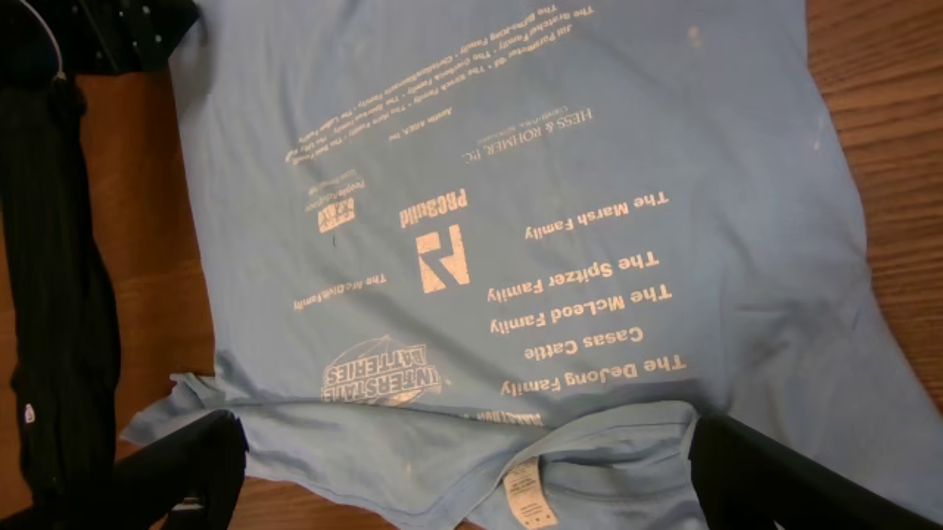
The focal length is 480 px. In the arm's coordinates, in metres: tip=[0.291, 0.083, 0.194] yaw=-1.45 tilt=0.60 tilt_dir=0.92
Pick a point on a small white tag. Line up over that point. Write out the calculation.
Small white tag: at (525, 502)
Going straight down, the gripper lands at: (622, 317)
Offset right in the image ≈ -0.052 m
Offset up in the image ≈ -0.114 m
Image right, in the arm's axes = (cos(yaw), sin(yaw)) = (cos(-1.45), sin(-1.45)) = (0.121, -0.993)
Image up, in the arm's axes = (-sin(yaw), cos(yaw)) = (0.993, 0.121)
Move = offset right × image right + offset up × image up = -0.052 × (0.121, -0.993) + (-0.114) × (0.993, 0.121) = (-0.119, 0.038) m
Goal = tip + move = (0.291, 0.083) + (-0.119, 0.038) = (0.172, 0.121) m
Length of the move = √((-0.119)² + 0.038²) = 0.125 m
Lined up before moving (within 0.02 m)? 0.125 ≥ 0.02, so no
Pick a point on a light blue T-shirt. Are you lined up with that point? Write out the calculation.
Light blue T-shirt: at (525, 203)
Going straight down, the gripper lands at: (622, 317)
Offset right in the image ≈ -0.061 m
Offset up in the image ≈ 0.068 m
Image right, in the arm's axes = (cos(yaw), sin(yaw)) = (cos(-1.45), sin(-1.45)) = (0.121, -0.993)
Image up, in the arm's axes = (-sin(yaw), cos(yaw)) = (0.993, 0.121)
Move = offset right × image right + offset up × image up = -0.061 × (0.121, -0.993) + 0.068 × (0.993, 0.121) = (0.060, 0.069) m
Goal = tip + move = (0.291, 0.083) + (0.060, 0.069) = (0.351, 0.152) m
Length of the move = √(0.060² + 0.069²) = 0.091 m
Lined up (within 0.02 m)? 0.091 ≥ 0.02, so no
